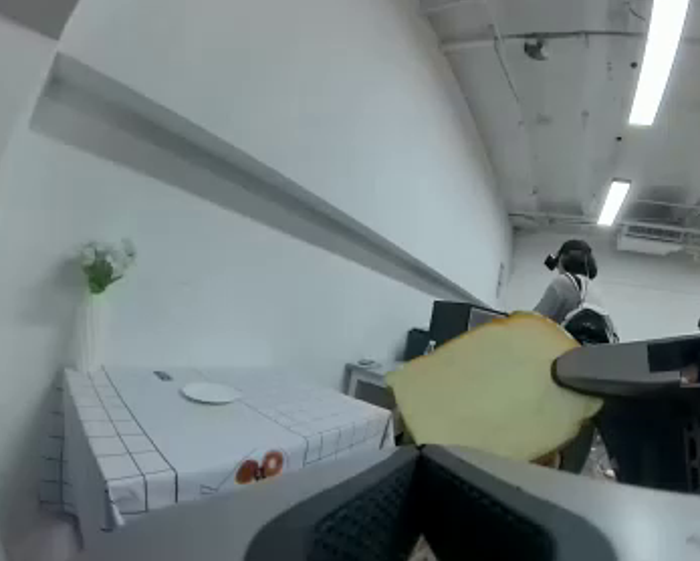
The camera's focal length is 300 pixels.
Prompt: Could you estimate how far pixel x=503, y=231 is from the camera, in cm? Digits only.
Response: 387.9

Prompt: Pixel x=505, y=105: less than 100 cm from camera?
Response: nope

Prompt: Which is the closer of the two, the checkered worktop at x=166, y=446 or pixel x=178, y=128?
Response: checkered worktop at x=166, y=446

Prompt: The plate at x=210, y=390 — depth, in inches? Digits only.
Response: 32.0

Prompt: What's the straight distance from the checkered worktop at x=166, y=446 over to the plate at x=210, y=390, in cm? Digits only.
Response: 33.1

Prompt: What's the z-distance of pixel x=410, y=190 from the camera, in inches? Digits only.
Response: 69.2

